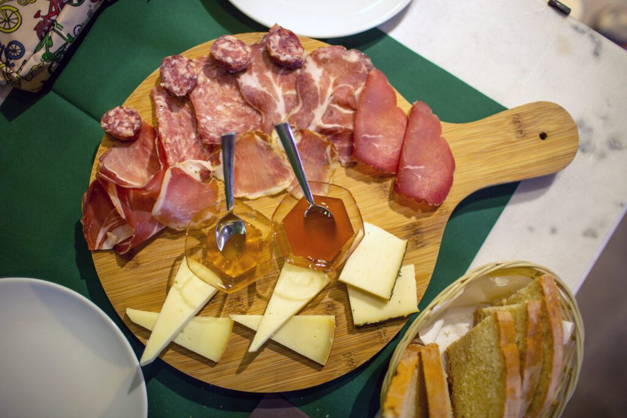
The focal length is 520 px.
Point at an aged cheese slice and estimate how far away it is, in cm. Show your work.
Location: (193, 333)
Opposite edges: (126, 314), (228, 341)
Apparent size = √((228 - 126)² + (341 - 314)²) = 106 px
Physical size ≈ 8.9 cm
Distance from the camera = focal length × physical size / apparent size = 520 × 8.9 / 106 = 43.7 cm
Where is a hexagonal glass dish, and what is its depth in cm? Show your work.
Location: (215, 259)
Opposite edges: (185, 248), (271, 249)
Apparent size = √((271 - 185)² + (249 - 248)²) = 86 px
Physical size ≈ 7.3 cm
Distance from the camera = focal length × physical size / apparent size = 520 × 7.3 / 86 = 44.1 cm
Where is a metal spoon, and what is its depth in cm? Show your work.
Location: (230, 220)
Opposite edges: (228, 132), (236, 254)
Apparent size = √((236 - 228)² + (254 - 132)²) = 122 px
Physical size ≈ 10.2 cm
Distance from the camera = focal length × physical size / apparent size = 520 × 10.2 / 122 = 43.5 cm
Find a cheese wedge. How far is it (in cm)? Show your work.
Location: (177, 311)
Opposite edges: (144, 365), (197, 277)
Apparent size = √((197 - 144)² + (365 - 277)²) = 103 px
Physical size ≈ 8.5 cm
Distance from the camera = focal length × physical size / apparent size = 520 × 8.5 / 103 = 42.9 cm
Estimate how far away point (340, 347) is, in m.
0.451
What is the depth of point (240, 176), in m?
0.460
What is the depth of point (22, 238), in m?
0.482
